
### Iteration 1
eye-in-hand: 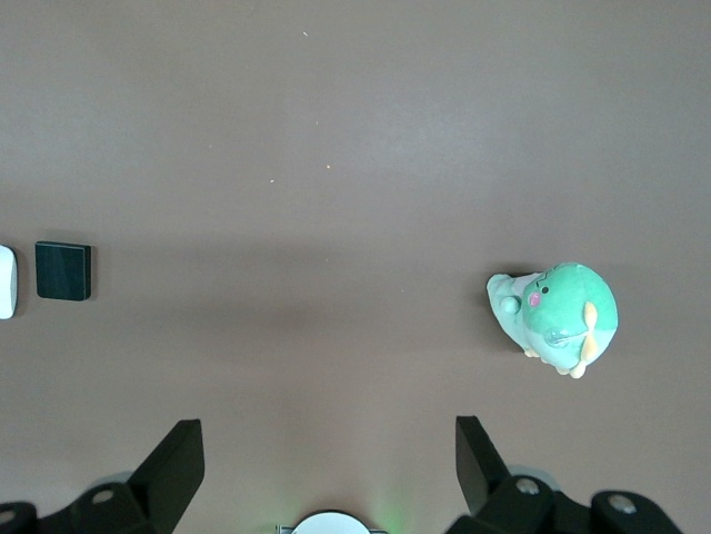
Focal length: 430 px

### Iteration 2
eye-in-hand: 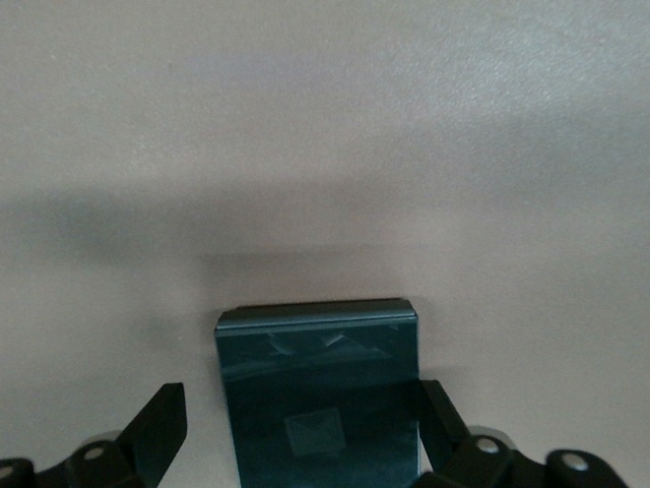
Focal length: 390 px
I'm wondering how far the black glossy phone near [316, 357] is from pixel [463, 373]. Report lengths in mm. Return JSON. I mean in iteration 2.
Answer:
{"answer_mm": 62}
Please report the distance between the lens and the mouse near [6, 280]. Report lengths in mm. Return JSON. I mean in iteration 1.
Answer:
{"answer_mm": 617}
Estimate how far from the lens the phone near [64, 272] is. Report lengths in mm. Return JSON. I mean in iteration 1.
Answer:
{"answer_mm": 626}
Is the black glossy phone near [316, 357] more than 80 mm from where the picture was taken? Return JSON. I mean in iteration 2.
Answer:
{"answer": true}
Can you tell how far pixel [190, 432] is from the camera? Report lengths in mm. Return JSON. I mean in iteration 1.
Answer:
{"answer_mm": 142}
